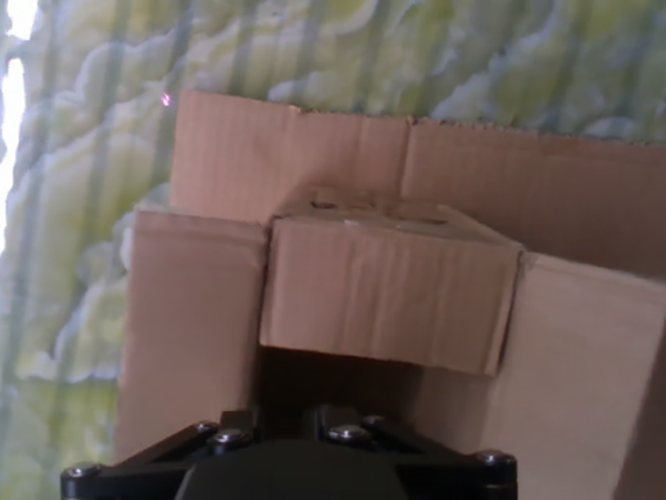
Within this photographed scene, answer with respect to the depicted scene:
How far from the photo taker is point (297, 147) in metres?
0.396

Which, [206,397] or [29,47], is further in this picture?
[29,47]

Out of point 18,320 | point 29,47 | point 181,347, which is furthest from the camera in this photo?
point 18,320

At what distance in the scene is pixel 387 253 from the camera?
23.8 cm

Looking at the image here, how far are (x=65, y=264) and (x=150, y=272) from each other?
238mm

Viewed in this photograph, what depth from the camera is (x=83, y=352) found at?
434 millimetres

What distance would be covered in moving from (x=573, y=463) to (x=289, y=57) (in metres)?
0.277

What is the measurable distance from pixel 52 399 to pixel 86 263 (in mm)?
105

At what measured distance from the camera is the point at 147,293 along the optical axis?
8.59 inches

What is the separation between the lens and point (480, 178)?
40.1cm

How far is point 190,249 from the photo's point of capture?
218 millimetres

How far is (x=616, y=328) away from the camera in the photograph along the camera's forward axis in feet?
0.775

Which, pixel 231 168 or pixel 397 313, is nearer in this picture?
pixel 397 313

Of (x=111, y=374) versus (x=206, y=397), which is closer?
(x=206, y=397)

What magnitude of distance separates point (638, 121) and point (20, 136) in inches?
15.57

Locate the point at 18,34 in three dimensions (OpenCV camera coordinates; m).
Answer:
(-0.201, -0.138, 0.392)

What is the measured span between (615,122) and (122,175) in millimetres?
316

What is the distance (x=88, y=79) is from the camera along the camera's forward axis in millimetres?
398

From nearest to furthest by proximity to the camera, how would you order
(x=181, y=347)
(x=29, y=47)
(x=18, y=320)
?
1. (x=181, y=347)
2. (x=29, y=47)
3. (x=18, y=320)

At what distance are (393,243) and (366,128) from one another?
0.173m

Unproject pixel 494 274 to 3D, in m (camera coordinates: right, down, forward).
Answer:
(0.061, 0.009, 0.242)

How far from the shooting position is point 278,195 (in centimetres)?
40.1

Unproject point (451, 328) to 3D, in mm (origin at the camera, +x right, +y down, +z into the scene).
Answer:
(46, 30, 247)
